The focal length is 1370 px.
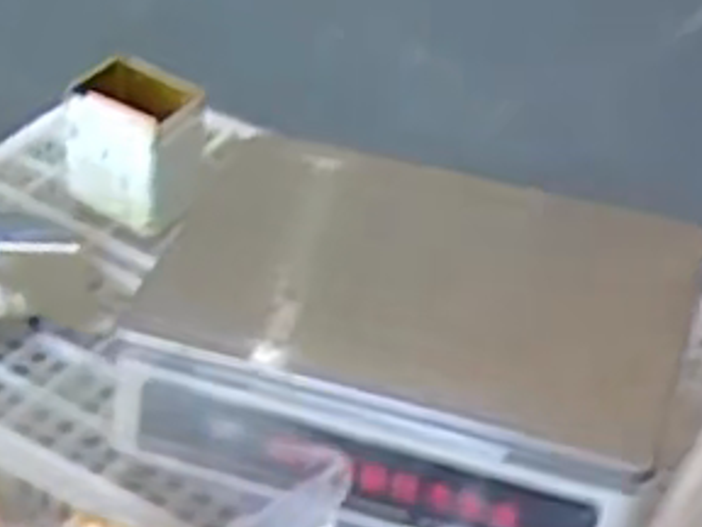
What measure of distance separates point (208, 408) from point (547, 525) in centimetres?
19.4

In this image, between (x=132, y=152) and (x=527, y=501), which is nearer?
(x=527, y=501)

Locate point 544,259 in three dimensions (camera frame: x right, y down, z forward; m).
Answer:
(0.130, -0.002, 0.934)

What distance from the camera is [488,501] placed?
28.76 inches

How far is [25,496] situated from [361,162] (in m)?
0.31

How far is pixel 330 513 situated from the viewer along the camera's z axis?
0.76 meters

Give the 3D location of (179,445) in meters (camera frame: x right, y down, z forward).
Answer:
(-0.098, 0.104, 0.773)

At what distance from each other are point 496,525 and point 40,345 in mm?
335

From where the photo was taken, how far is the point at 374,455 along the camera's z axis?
74.1cm

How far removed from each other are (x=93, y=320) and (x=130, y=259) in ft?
0.17

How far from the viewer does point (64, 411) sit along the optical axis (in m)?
0.86

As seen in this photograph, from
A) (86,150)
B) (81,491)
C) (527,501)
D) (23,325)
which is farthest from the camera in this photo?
(86,150)

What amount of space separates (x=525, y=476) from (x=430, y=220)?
0.26 metres

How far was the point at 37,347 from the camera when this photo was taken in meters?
0.89

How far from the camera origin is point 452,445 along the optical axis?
727 mm

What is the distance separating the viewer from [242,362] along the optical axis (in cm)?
74.0

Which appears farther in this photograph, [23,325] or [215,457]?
[23,325]

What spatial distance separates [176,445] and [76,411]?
0.11m

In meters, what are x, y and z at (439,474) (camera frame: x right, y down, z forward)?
(0.047, 0.113, 0.737)

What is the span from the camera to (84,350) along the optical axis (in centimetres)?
89.6

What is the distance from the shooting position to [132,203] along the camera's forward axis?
100.7cm

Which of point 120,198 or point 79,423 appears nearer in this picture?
point 79,423

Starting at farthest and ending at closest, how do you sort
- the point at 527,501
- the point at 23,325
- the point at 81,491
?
the point at 23,325
the point at 81,491
the point at 527,501
